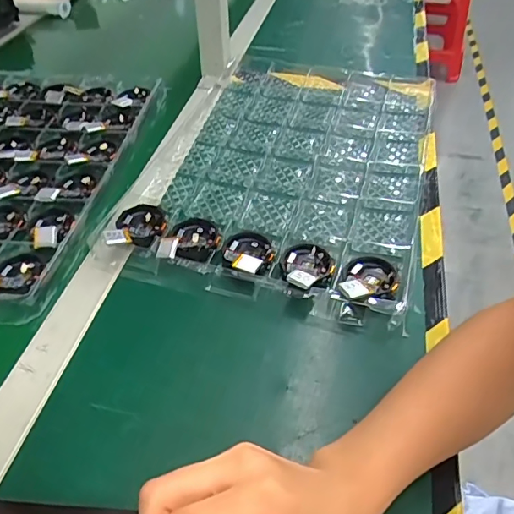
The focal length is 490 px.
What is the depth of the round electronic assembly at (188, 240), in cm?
47.7
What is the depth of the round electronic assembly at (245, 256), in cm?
46.3
